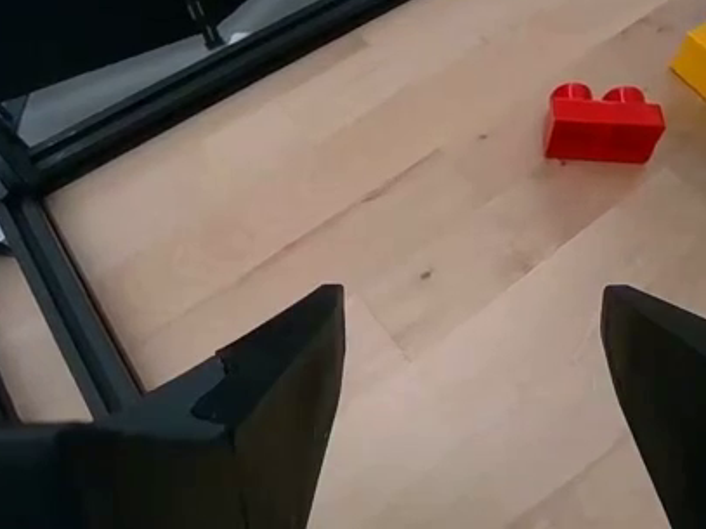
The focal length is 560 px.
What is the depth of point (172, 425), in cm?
5.8
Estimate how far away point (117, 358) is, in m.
0.277
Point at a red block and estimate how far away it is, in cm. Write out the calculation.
Location: (604, 120)
Edges: (547, 120), (665, 126)
Apparent span = sqrt((665 - 547)^2 + (126 - 120)^2) = 118 px
Physical span: about 6.7 cm
Depth = focal length * physical span / apparent span = 560 * 6.7 / 118 = 31.8 cm
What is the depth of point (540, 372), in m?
0.289
